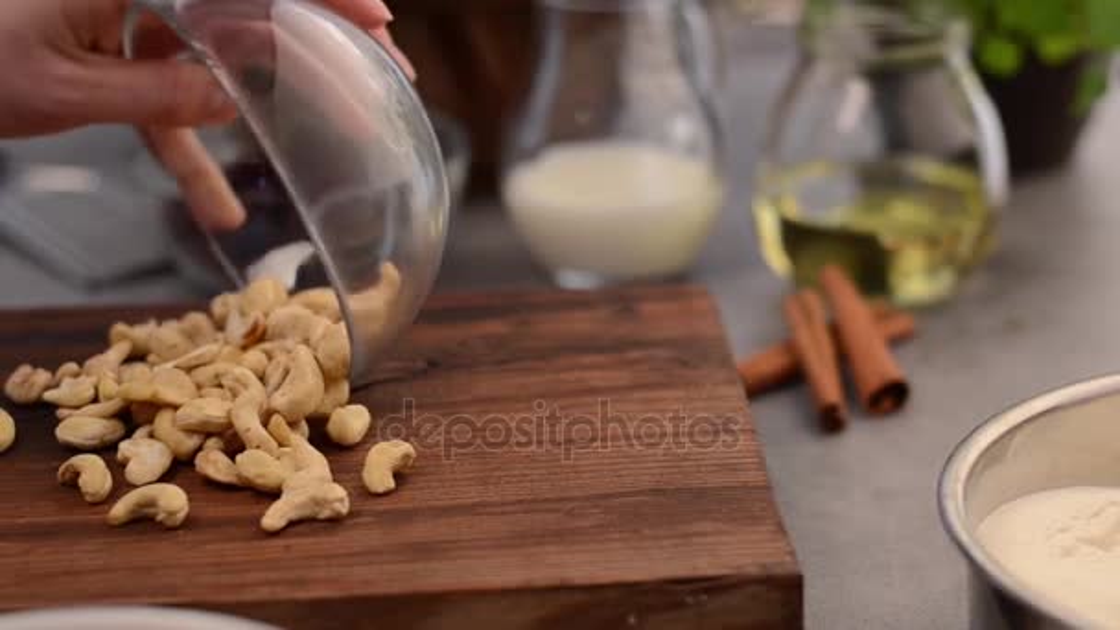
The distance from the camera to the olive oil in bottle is 100.4 cm.
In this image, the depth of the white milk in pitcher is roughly 100.8 cm.
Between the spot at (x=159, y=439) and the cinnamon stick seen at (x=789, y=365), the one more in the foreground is the spot at (x=159, y=439).
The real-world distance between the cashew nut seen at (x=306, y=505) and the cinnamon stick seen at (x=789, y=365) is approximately 27.3 cm.
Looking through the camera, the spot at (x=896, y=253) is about 99.9 cm away.
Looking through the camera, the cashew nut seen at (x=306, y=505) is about 74.6 cm away.
